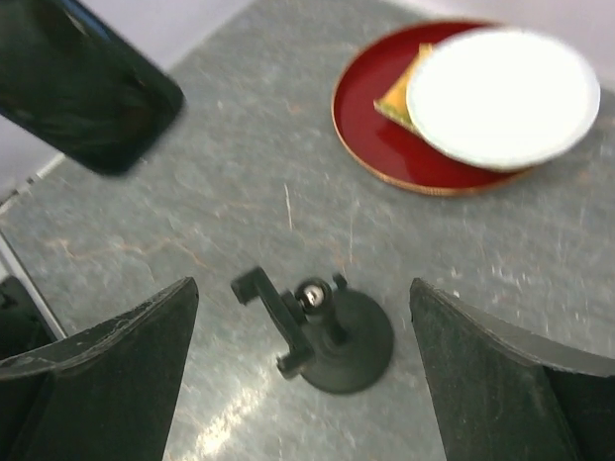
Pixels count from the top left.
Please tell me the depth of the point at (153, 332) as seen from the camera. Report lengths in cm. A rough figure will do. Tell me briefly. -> Close to 11 centimeters.
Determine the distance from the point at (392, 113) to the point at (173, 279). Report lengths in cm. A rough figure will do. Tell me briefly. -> 35 centimeters or so.
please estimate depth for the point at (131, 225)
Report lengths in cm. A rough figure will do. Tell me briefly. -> Around 55 centimeters.
